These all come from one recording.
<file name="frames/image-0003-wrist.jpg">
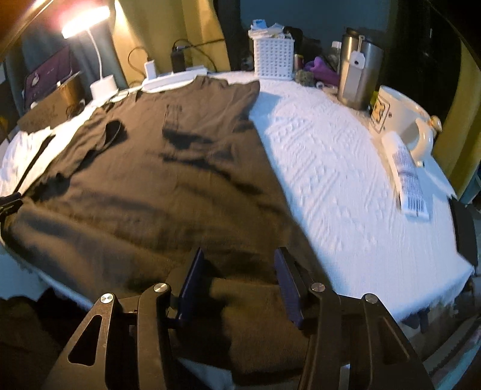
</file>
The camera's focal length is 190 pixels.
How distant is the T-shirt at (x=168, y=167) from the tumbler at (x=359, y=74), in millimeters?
~340 millimetres

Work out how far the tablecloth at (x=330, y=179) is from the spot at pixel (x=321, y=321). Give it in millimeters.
~147 millimetres

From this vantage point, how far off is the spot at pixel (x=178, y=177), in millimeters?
~176 millimetres

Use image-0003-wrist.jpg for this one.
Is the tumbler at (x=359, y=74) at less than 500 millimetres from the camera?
yes

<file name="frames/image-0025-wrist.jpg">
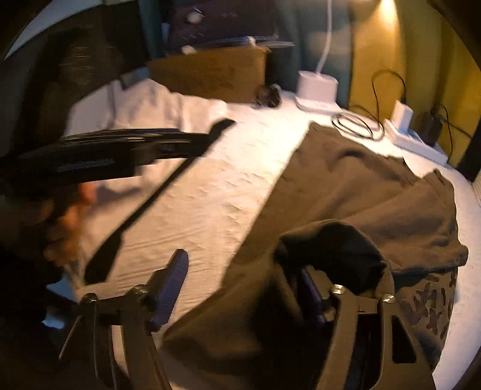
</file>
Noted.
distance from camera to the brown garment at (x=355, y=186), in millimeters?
~183 millimetres

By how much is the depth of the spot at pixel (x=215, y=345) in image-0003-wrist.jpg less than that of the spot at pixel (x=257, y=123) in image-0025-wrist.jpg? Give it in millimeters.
215 millimetres

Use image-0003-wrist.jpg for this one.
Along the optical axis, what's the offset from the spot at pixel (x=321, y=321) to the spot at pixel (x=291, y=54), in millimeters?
~264 millimetres

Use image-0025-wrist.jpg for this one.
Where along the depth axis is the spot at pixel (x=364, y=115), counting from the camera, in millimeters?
~335 millimetres

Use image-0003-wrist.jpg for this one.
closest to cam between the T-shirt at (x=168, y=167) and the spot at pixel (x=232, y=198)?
the spot at pixel (x=232, y=198)

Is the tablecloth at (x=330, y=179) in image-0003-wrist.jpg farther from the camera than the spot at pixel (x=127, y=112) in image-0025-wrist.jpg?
no

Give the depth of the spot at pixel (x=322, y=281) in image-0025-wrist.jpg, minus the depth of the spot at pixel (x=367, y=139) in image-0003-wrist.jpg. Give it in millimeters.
-134 millimetres

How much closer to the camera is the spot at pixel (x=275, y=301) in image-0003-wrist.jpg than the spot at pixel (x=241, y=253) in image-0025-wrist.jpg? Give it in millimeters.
61 millimetres

